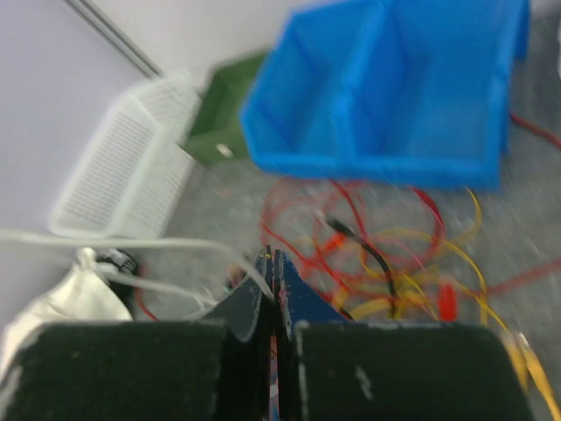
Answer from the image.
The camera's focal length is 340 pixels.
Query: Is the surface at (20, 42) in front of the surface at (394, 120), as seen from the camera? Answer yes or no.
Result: No
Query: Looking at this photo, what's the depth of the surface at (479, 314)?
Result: Along the camera's viewing axis, the surface at (479, 314) is 0.316 meters out.
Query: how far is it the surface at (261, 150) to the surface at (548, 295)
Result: Going straight from the surface at (261, 150) to the surface at (548, 295) covers 0.362 meters.
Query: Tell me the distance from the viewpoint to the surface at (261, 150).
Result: In camera coordinates, the surface at (261, 150) has a depth of 0.491 meters.
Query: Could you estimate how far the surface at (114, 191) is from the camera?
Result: The camera is separated from the surface at (114, 191) by 0.745 meters.
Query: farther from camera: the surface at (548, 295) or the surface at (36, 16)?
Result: Between the surface at (36, 16) and the surface at (548, 295), the one that lies farther from the camera is the surface at (36, 16).
